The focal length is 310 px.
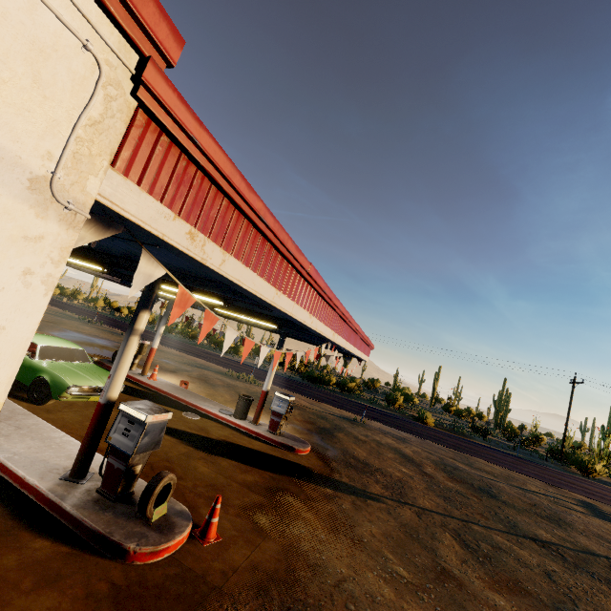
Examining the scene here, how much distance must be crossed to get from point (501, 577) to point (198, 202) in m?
9.93

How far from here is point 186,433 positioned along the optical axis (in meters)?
9.69

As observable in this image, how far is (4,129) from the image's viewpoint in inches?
48.2

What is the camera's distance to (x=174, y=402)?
41.3 ft

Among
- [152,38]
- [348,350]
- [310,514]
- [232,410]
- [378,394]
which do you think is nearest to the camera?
[152,38]

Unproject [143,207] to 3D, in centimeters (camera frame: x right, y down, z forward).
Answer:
(-99, -60, 186)

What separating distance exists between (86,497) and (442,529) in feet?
28.7

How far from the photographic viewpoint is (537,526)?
10633 millimetres

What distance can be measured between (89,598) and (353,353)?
791 centimetres

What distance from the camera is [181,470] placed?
7.43 metres

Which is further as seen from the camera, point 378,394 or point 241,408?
point 378,394

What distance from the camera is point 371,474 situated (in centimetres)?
1127

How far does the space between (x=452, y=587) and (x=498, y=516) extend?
20.0 ft

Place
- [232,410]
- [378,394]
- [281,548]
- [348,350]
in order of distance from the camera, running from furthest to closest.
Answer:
[378,394] → [232,410] → [348,350] → [281,548]

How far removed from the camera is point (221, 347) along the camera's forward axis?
130 feet

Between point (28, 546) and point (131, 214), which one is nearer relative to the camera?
point (131, 214)

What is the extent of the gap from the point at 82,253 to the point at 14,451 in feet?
13.4

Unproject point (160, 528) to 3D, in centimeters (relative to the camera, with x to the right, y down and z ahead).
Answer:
(-233, 359, 492)

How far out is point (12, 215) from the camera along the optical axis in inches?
51.6

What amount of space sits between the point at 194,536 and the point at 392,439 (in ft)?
46.4

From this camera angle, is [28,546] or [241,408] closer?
[28,546]

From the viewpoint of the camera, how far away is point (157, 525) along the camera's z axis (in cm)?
496

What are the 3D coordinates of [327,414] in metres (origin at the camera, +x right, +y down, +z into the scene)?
(1.38, 6.73, 18.80)
